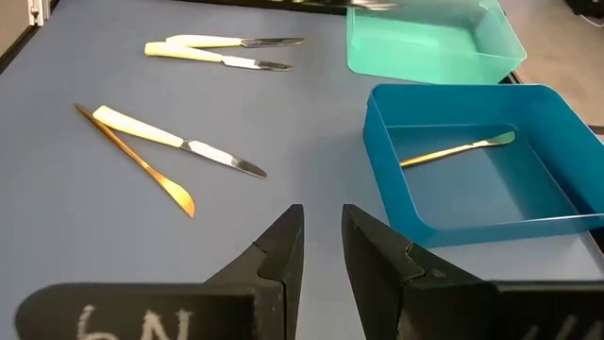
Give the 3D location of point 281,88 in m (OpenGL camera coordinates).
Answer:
(-0.025, 0.112, -0.433)

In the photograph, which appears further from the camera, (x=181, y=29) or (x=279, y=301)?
(x=181, y=29)

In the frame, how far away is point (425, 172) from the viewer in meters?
0.375

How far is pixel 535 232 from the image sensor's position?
318 millimetres

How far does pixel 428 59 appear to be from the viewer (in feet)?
1.452

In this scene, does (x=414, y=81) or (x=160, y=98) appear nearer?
(x=160, y=98)

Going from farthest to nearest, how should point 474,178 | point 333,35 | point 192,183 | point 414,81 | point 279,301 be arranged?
point 333,35 > point 414,81 > point 474,178 > point 192,183 > point 279,301

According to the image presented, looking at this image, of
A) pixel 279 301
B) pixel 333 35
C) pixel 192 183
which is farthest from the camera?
pixel 333 35

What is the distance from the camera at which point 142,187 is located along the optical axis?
1.057 feet

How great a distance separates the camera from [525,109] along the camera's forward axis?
1.364ft

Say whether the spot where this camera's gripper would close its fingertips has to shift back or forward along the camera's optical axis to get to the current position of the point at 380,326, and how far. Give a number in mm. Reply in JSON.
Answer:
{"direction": "back", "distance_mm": 35}

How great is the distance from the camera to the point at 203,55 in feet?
1.468

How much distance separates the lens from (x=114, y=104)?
0.383 meters

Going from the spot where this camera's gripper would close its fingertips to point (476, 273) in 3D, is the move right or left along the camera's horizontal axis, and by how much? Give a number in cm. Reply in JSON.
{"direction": "right", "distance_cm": 16.8}

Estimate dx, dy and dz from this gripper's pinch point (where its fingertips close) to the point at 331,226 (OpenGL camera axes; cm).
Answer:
(2.3, -4.2, -21.2)

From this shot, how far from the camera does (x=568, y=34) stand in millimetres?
2425

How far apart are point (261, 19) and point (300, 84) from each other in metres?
0.175

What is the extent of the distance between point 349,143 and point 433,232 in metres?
0.157

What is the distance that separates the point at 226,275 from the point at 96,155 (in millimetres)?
350

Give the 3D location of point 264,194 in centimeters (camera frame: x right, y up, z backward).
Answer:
(-3.8, -2.8, -33.4)

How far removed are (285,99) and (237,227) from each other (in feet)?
0.639

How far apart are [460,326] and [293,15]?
1.921 ft

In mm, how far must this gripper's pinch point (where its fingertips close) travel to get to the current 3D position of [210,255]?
214

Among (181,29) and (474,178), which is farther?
(181,29)

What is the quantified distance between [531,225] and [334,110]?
0.836 feet

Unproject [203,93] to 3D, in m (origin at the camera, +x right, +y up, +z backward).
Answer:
(-0.129, 0.100, -0.411)

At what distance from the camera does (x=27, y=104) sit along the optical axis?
1.207 ft
